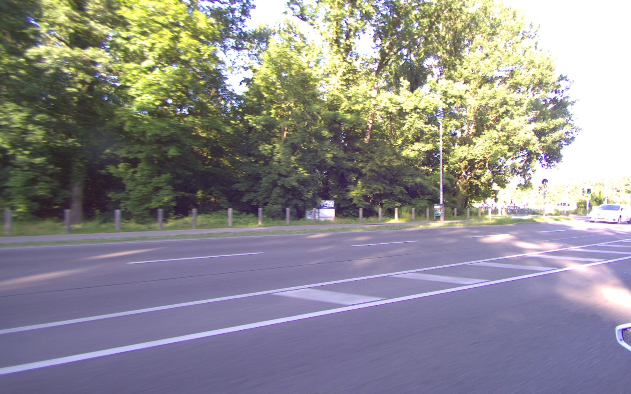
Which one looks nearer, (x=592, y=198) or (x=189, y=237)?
(x=189, y=237)

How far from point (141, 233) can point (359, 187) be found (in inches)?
592

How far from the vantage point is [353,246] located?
9.23 m

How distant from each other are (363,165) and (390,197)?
10.7 ft

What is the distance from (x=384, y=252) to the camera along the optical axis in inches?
335

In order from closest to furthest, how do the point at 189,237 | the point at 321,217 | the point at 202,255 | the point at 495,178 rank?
the point at 202,255, the point at 189,237, the point at 321,217, the point at 495,178

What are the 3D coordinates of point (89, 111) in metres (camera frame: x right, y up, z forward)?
(-11.79, 4.37, 16.74)

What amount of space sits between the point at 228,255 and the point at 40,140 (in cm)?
1258

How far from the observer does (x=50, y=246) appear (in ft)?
26.6

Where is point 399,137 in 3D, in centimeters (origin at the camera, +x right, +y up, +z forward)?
(669, 486, 2643)

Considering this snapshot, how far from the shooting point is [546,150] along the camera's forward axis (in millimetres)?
27880

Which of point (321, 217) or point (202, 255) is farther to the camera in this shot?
point (321, 217)

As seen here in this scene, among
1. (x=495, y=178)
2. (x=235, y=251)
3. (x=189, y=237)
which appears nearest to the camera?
(x=235, y=251)

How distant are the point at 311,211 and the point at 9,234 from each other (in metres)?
14.3

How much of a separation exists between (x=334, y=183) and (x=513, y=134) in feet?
42.9

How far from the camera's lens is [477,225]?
17.1 metres

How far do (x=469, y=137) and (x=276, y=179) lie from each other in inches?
798

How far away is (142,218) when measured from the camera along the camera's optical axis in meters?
17.0

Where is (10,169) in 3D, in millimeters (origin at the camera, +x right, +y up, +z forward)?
(-12493, 1164, 13139)

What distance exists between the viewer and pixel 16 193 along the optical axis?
13374mm

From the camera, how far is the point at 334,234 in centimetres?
1182

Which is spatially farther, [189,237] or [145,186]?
[145,186]

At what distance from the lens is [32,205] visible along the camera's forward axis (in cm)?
1424
